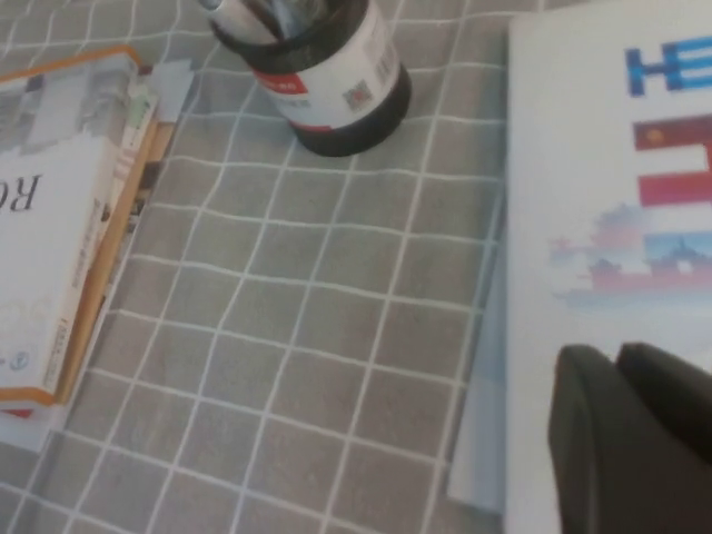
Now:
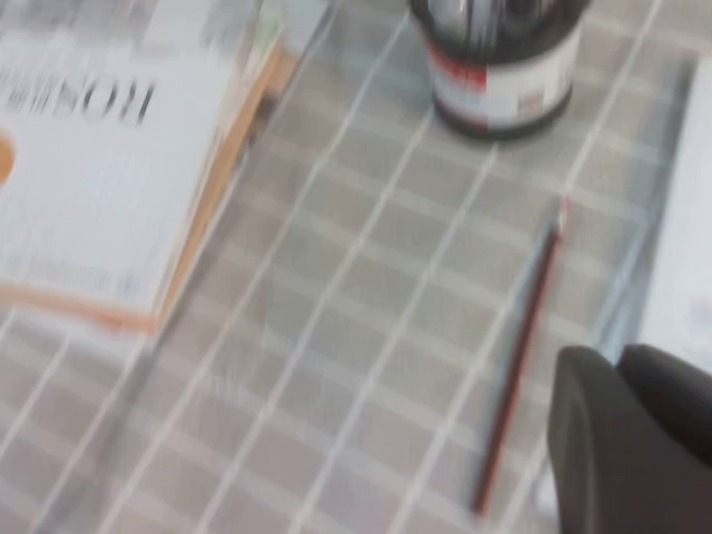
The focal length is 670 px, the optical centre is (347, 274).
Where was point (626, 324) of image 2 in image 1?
[499, 287]
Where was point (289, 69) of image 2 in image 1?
[167, 139]
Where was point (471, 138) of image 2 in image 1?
[330, 154]
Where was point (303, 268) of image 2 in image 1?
[195, 312]
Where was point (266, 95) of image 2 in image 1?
[148, 166]
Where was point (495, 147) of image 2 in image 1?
[355, 157]
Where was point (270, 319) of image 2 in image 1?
[170, 368]
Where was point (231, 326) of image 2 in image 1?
[135, 384]
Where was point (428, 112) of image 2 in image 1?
[292, 145]
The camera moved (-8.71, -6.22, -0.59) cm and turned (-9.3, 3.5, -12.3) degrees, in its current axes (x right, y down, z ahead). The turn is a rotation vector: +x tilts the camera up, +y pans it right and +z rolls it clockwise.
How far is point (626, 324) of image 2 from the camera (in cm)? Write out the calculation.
Match in image 1: (499, 287)
Lens distortion: small
With the camera's turn undone = (499, 287) rotated by (9.3, -3.5, 12.3) degrees = (463, 207)
Shift in x = 463 − 626 = -163 px
Pixels from centre = 463 − 347 = 116 px
Depth = (focal length × move right − pixels from centre × move ahead) / shift = (670 × (-8.71) − 116 × (-0.59)) / (-163) = (-5835.7 − (-68.44)) / (-163) = -5767.26 / (-163) = 35.4 cm
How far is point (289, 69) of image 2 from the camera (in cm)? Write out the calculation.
Match in image 1: (167, 139)
Lens distortion: small
With the camera's turn undone = (167, 139) rotated by (9.3, -3.5, 12.3) degrees = (159, -25)
Shift in x = 159 − 289 = -130 px
Pixels from centre = 159 − 347 = -188 px
Depth = (focal length × move right − pixels from centre × move ahead) / shift = (670 × (-8.71) − (-188) × (-0.59)) / (-130) = (-5835.7 − 110.92) / (-130) = -5946.62 / (-130) = 45.7 cm
